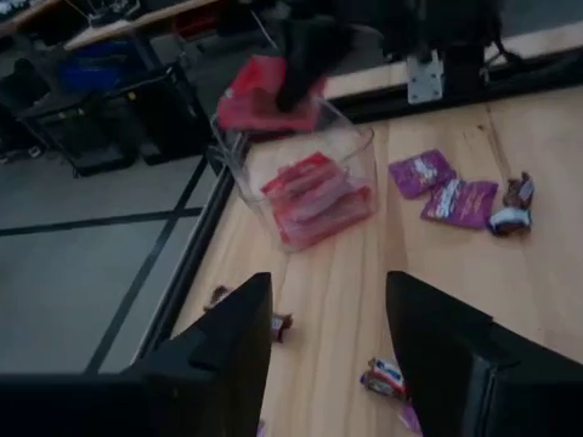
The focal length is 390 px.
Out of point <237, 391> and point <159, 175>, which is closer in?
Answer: point <237, 391>
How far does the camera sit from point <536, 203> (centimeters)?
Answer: 42.8 centimeters
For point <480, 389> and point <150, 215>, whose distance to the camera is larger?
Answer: point <150, 215>
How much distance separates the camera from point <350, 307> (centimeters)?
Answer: 41.4 centimeters
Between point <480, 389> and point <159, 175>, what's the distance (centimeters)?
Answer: 259.9 centimeters
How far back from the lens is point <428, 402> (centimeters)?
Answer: 8.1 centimeters
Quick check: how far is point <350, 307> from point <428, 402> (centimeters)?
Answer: 34.0 centimeters
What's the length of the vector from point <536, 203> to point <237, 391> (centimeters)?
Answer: 45.7 centimeters
